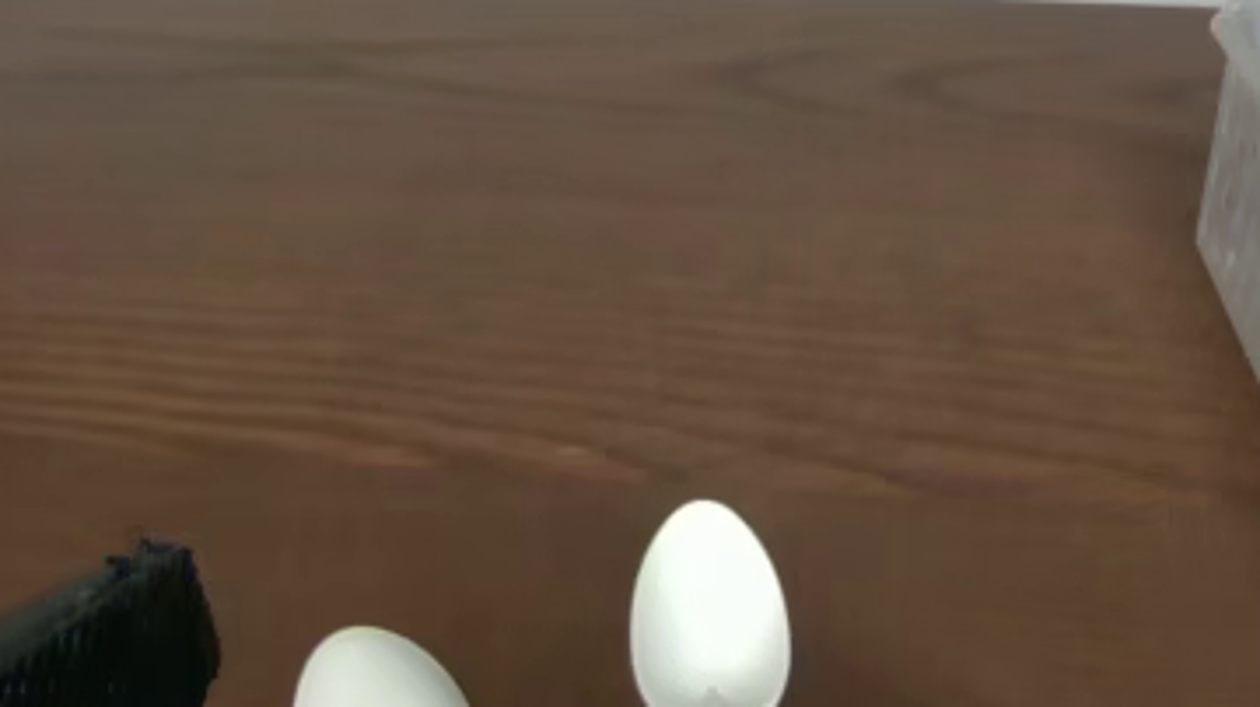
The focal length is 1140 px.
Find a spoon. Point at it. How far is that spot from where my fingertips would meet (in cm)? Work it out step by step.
Where the fingertips would meet: at (716, 607), depth ≈ 9.5 cm
Spoon: at (705, 593), depth ≈ 27.3 cm
Ahead = object depth - fingertip depth = 27.3 - 9.5 = 17.8 cm
Right of the fingertips ≈ -0.4 cm
Down from the fingertips ≈ 5.9 cm
Distance = √(ahead² + right² + down²) = √(17.8² + (-0.4)² + 5.9²) = 18.8 cm
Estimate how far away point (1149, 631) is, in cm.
27.9
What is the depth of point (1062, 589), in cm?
28.9
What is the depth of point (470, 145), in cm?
47.1
